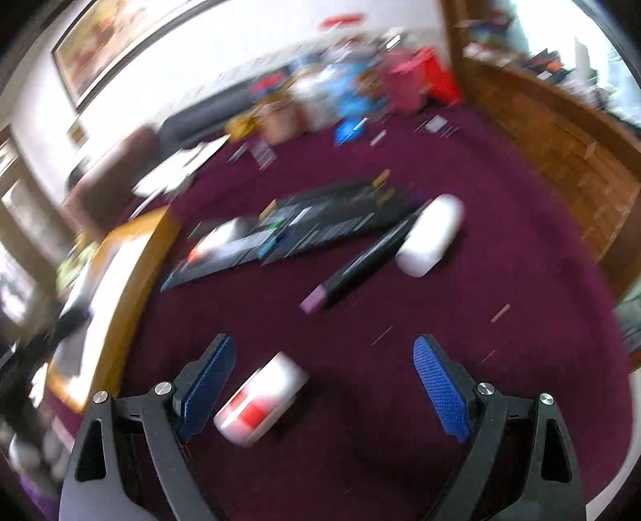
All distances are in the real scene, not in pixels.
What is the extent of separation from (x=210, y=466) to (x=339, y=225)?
0.249 meters

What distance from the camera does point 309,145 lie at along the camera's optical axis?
0.402 meters

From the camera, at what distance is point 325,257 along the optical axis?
0.775 feet

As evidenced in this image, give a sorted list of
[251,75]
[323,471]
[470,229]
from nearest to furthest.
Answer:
[323,471]
[470,229]
[251,75]

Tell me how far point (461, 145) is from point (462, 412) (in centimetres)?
38.2

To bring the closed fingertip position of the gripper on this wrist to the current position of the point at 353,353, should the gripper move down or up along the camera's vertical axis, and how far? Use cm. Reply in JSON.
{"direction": "down", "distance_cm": 2.4}

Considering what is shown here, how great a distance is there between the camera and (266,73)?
1.142m

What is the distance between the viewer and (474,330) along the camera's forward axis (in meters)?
0.158

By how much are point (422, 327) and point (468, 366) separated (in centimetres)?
4.7

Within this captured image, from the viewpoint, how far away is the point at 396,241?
21.4 cm

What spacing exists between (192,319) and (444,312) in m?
0.238

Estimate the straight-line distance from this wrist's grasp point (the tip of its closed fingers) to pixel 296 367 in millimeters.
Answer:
63

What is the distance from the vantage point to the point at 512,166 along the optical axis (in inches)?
9.40

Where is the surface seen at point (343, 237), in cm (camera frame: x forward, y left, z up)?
(24.5, -2.2, 3.3)

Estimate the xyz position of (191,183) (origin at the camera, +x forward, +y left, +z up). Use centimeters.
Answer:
(45.4, 28.2, 18.9)

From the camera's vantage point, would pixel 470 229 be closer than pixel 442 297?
No

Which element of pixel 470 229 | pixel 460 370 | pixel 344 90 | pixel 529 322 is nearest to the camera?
pixel 460 370

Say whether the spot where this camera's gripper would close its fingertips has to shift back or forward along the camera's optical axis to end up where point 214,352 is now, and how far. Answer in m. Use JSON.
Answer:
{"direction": "back", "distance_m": 0.036}

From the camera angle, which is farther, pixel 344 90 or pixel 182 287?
pixel 344 90

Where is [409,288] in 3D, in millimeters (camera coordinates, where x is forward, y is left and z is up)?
(194, -72, -14)

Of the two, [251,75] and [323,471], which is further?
[251,75]

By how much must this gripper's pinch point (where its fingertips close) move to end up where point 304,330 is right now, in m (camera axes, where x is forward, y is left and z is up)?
(0.066, 0.015, -0.011)

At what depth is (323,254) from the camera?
9.42 inches

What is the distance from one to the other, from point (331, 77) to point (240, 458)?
1.782ft

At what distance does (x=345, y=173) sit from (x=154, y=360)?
33.2 centimetres

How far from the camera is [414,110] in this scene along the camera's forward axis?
1.295 ft

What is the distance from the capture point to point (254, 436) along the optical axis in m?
0.120
